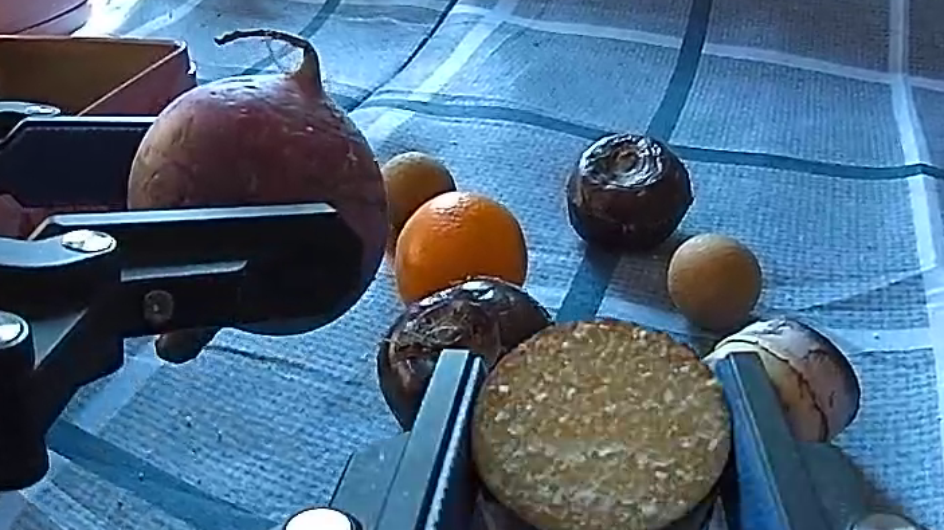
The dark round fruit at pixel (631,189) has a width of 3.9 centimetres.
